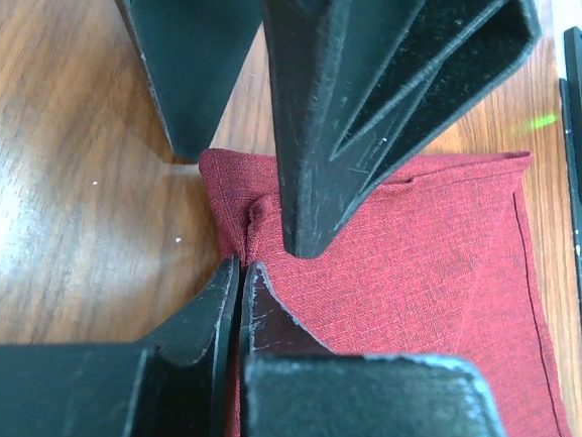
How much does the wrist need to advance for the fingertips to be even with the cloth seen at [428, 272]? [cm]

3.7 cm

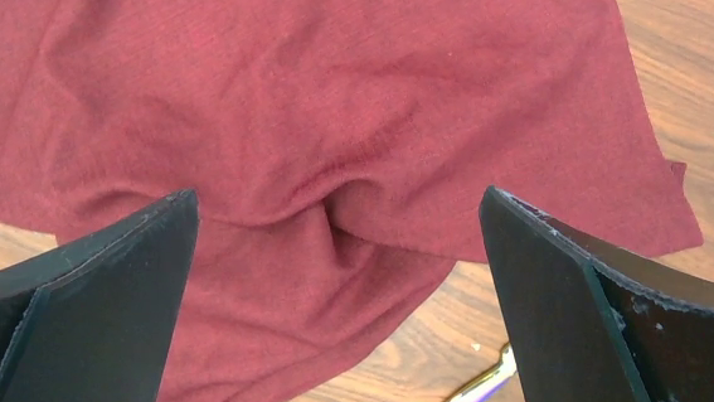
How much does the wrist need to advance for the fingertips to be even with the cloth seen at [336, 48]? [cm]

18.6 cm

